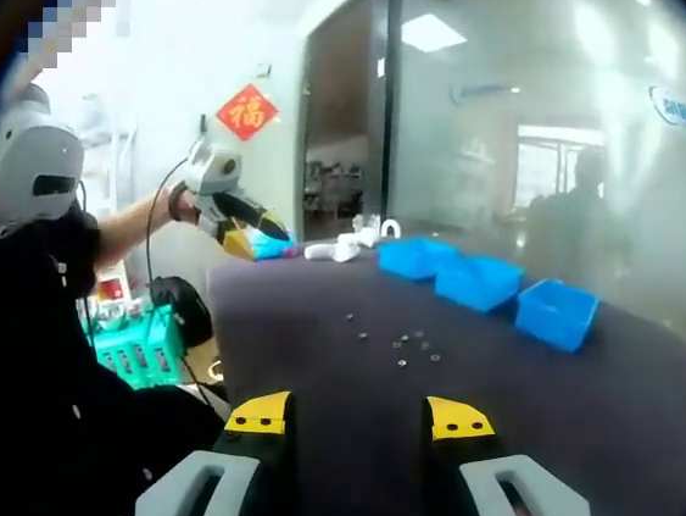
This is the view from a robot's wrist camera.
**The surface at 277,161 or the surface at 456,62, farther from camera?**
The surface at 277,161 lies farther out.

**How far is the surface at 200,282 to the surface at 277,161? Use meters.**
Around 1.02 meters.

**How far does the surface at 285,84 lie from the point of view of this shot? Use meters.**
The surface at 285,84 sits about 1.54 meters away.

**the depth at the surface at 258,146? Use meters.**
Roughly 1.62 meters.

